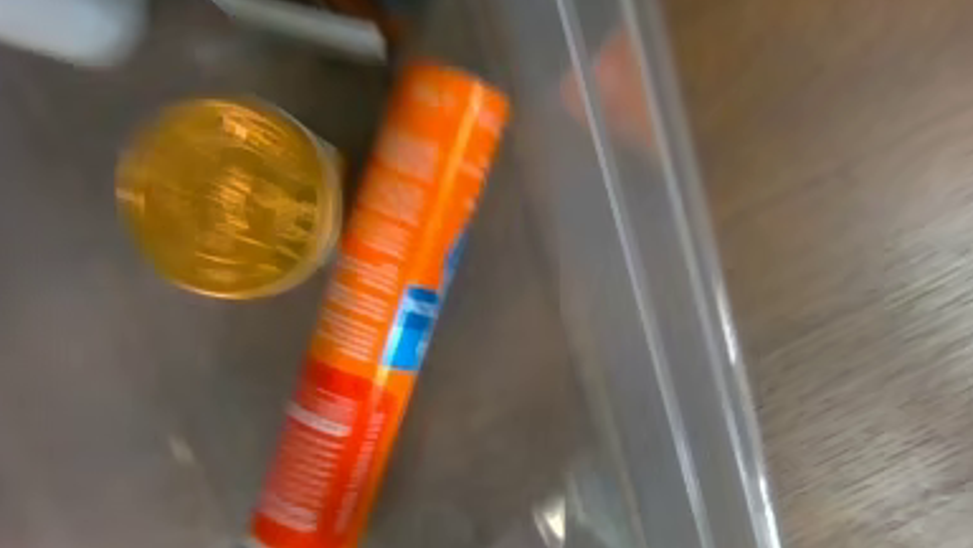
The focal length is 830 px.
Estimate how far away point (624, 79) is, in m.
0.225
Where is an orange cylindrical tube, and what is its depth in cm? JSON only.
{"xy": [376, 320], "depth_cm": 19.5}
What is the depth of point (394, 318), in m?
0.196
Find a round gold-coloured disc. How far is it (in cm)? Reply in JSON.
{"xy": [226, 199], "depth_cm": 16.0}
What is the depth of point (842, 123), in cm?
23.9
